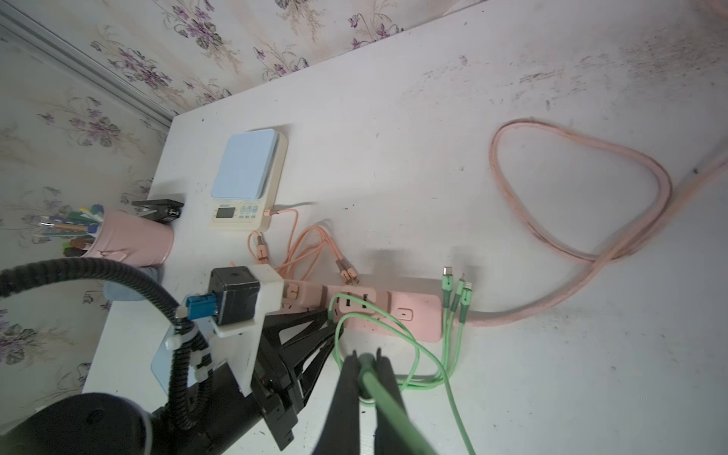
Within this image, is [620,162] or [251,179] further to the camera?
[251,179]

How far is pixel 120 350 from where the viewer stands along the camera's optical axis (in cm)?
50.6

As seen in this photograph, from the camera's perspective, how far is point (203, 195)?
54.3 centimetres

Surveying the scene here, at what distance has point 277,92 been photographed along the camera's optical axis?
21.18 inches

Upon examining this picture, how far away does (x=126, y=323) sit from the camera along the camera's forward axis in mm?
523

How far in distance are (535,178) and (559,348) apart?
6.44 inches

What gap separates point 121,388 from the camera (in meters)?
0.471

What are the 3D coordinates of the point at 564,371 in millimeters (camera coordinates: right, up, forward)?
(179, -123, 230)

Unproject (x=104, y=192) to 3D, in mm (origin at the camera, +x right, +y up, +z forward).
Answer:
(-637, 77, 619)

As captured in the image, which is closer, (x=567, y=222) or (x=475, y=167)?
(x=567, y=222)

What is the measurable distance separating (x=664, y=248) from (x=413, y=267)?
226mm

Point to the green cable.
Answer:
(384,393)

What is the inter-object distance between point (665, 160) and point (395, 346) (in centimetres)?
31.9

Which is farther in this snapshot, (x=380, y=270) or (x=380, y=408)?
(x=380, y=270)

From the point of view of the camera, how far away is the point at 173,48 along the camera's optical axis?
54.3 centimetres

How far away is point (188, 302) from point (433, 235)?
0.824 ft

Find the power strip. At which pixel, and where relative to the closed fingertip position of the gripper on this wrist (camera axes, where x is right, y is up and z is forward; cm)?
(425, 315), offset (6.4, -3.9, 18.0)

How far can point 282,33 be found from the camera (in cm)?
49.6

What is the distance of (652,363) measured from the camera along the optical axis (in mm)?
209
